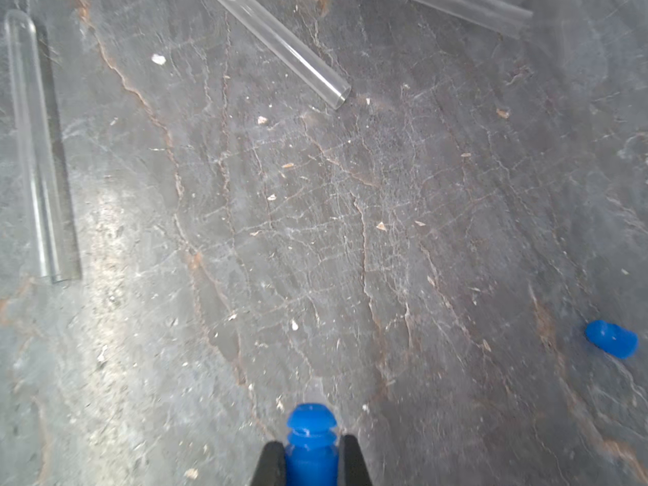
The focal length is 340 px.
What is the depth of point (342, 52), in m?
0.224
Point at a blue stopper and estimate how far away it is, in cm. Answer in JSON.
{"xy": [310, 460], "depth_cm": 8.8}
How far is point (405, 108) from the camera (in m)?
0.223
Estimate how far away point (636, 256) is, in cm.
22.2
